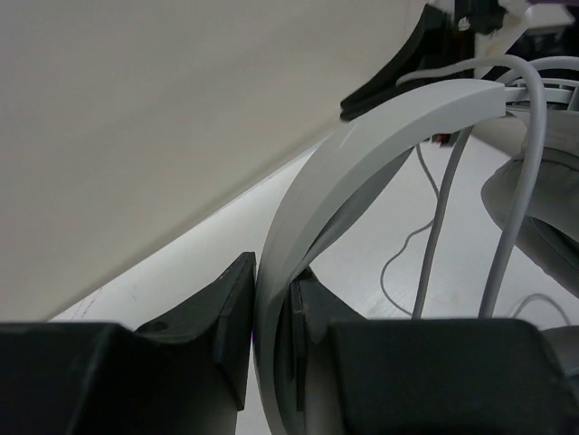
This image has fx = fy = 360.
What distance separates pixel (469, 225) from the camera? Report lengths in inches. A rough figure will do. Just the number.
27
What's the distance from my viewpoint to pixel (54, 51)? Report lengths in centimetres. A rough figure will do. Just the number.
42
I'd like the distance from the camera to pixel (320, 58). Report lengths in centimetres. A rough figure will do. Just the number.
72
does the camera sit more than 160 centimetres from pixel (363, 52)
No.
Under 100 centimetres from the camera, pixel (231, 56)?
Yes.
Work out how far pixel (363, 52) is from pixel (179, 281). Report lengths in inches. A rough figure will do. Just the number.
25
